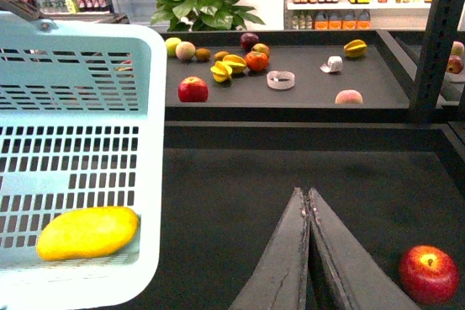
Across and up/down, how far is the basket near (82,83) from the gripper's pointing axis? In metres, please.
left 0.259 metres / down 0.110 metres

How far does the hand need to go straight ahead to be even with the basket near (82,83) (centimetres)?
around 33.4 centimetres

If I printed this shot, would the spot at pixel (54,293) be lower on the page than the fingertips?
yes

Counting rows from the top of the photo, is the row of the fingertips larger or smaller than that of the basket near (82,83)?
larger

